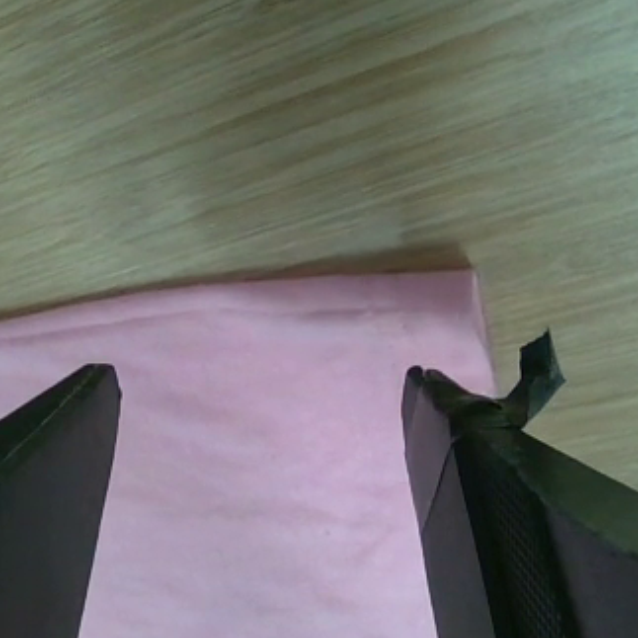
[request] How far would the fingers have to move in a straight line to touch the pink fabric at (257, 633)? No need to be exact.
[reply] 13 centimeters
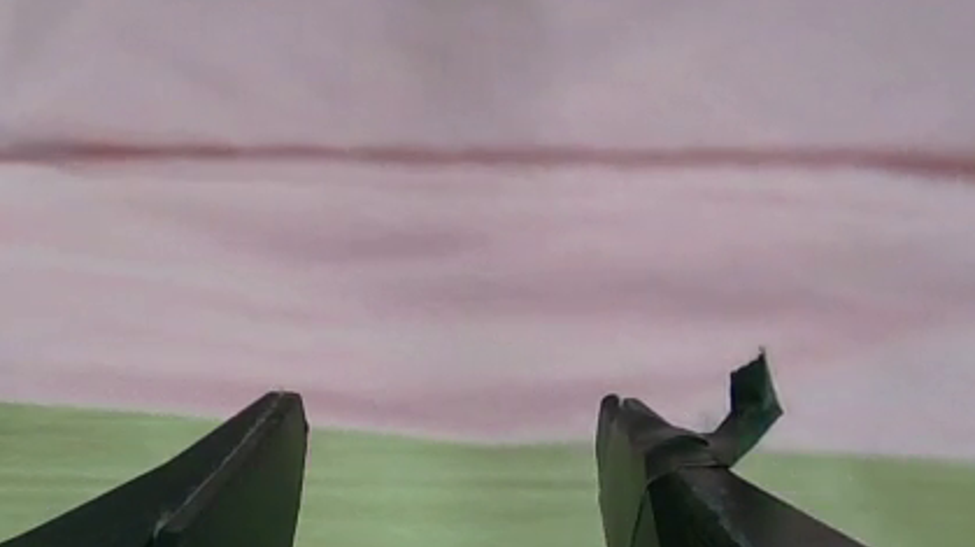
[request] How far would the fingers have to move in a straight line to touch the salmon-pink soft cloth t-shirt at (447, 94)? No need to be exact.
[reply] 12 centimeters
